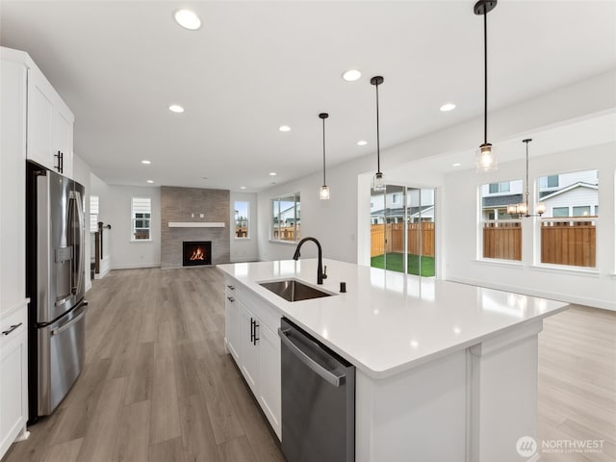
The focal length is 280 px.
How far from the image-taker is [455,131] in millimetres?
3725

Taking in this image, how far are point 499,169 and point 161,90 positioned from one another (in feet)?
20.5

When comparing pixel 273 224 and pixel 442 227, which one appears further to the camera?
pixel 273 224

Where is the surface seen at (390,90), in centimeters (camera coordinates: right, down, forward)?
(82, -140, 279)

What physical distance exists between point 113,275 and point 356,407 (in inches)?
338

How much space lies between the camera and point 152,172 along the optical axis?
6.83 metres

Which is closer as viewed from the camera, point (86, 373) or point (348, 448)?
point (348, 448)

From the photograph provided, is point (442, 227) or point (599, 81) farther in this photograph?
point (442, 227)

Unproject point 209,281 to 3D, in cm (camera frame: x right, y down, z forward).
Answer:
(-240, 123, 677)

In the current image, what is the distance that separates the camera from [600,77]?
249cm

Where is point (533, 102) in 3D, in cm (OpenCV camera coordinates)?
(240, -136, 295)

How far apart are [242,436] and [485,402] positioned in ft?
4.69

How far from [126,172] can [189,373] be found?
240 inches

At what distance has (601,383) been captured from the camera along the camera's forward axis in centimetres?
232

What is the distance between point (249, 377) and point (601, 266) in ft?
19.2

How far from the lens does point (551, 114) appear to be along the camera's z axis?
283 cm

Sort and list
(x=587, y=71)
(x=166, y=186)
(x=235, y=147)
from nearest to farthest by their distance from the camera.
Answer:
(x=587, y=71) → (x=235, y=147) → (x=166, y=186)

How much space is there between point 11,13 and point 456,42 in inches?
117

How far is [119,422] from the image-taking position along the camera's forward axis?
190 centimetres

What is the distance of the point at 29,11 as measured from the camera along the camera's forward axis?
5.63 ft

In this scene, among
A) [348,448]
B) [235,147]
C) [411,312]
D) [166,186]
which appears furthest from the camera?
[166,186]

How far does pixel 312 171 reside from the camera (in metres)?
6.96

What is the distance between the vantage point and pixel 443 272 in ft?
23.1
